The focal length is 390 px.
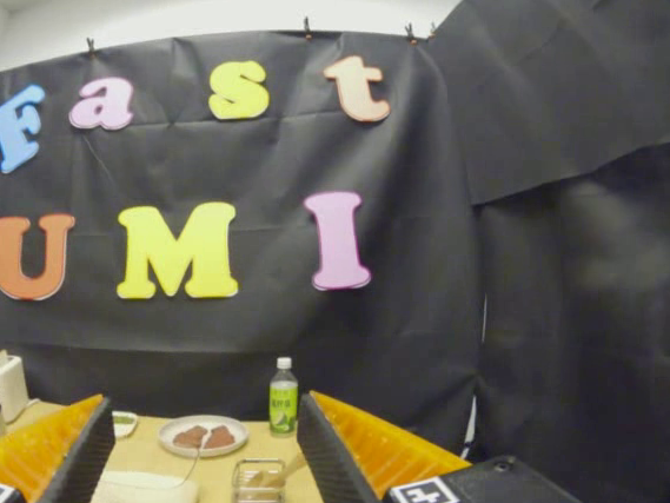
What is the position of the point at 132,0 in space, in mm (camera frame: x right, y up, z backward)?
(-942, 1610, -1413)

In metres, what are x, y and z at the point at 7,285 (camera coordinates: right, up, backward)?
(-0.985, -0.126, -0.823)

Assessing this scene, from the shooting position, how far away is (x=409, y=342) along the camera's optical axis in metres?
1.087

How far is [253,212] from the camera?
1072mm

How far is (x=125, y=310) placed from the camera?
93.5 cm

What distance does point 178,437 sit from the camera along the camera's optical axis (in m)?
0.687

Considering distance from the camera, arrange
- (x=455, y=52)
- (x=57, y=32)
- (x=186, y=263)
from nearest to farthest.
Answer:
(x=186, y=263) → (x=455, y=52) → (x=57, y=32)

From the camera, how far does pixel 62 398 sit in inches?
32.32

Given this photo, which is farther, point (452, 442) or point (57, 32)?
point (57, 32)

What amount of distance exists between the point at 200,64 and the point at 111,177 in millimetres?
572

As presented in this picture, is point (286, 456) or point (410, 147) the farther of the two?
point (410, 147)

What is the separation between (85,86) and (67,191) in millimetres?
479

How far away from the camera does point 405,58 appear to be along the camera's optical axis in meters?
1.261

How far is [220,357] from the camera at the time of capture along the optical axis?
969 mm

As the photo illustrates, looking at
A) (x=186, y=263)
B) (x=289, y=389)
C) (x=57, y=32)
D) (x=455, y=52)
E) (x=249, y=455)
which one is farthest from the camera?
(x=57, y=32)

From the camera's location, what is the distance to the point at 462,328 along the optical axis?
110.4cm

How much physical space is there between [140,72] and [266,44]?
0.485 m

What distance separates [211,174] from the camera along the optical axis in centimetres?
106.8

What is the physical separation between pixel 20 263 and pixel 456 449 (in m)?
1.595

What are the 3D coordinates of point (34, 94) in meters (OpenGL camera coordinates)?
(-1.037, 0.690, -0.935)

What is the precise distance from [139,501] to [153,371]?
599 millimetres

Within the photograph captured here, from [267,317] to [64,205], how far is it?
0.744 m

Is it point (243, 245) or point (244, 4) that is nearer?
point (243, 245)
